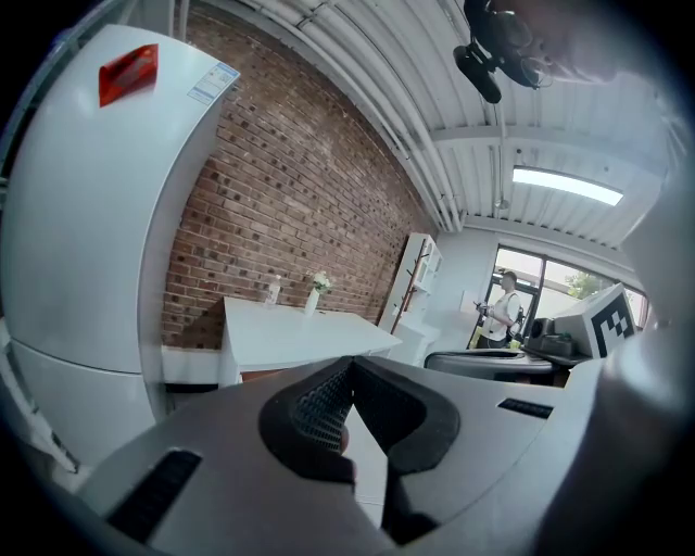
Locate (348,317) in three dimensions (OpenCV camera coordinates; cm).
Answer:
(-0.5, 37.0, 144.9)

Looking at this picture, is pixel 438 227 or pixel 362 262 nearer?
pixel 362 262

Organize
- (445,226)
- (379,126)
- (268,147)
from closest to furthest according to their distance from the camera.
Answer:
(268,147), (379,126), (445,226)

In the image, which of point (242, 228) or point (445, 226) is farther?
point (445, 226)

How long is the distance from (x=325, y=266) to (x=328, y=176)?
69.1cm

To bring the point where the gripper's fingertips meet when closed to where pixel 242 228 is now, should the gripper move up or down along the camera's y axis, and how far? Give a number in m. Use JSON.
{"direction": "up", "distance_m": 0.325}

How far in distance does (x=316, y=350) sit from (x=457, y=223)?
2.794m

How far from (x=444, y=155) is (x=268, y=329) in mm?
2482

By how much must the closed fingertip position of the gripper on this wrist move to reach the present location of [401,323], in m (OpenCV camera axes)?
(0.601, 0.485, 1.701)

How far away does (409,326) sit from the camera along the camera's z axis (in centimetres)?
181.5

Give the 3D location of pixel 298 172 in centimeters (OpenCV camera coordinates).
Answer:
(-32.7, -67.9, 93.4)

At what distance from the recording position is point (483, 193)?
6.091 ft

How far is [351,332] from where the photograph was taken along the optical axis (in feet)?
3.591

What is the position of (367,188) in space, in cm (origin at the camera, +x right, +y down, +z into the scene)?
(17.4, -81.1, 139.2)

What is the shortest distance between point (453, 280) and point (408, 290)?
1.633 meters

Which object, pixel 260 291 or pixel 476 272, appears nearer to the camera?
pixel 260 291

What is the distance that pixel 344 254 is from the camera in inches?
55.59

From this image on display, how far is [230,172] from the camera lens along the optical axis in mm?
675

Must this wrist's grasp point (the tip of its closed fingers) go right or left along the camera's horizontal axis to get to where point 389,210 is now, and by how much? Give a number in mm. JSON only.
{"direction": "right", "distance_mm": 436}

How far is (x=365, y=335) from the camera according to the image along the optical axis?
1.154 meters

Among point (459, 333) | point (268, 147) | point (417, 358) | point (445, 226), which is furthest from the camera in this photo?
point (445, 226)

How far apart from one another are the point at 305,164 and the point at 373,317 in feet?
5.740

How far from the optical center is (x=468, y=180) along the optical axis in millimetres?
1783

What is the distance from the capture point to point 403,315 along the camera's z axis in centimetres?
216.5

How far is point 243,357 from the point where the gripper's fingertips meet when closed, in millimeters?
537

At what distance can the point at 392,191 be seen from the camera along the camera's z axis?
1.652 m

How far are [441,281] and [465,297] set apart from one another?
496 mm
